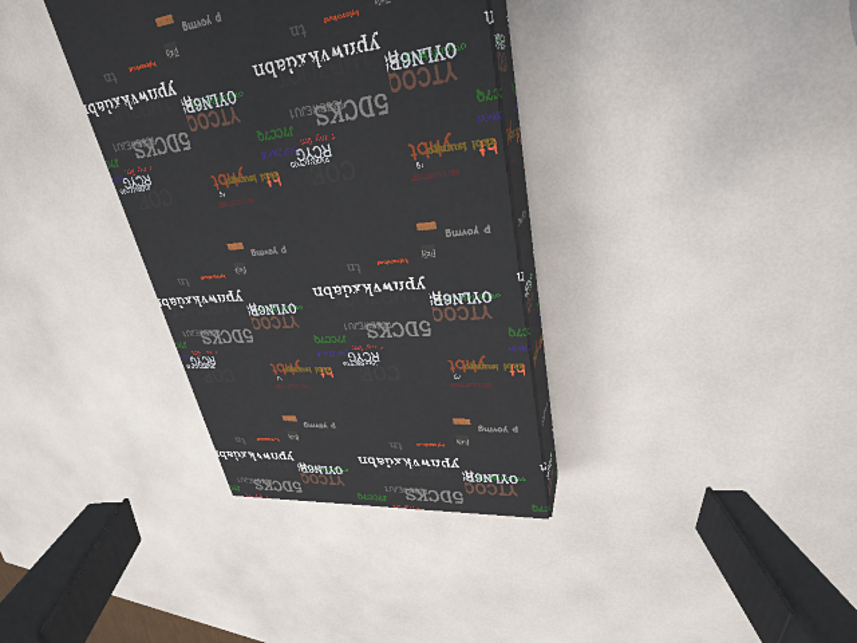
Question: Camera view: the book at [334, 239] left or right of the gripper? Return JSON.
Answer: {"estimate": "left"}

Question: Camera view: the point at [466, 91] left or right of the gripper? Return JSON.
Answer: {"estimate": "right"}

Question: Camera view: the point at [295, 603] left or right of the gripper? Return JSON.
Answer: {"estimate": "left"}

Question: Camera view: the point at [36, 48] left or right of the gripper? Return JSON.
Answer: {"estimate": "left"}

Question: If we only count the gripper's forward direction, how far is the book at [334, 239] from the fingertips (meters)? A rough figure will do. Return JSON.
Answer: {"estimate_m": 0.08}

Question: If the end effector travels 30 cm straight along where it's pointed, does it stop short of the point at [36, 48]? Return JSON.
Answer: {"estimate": false}

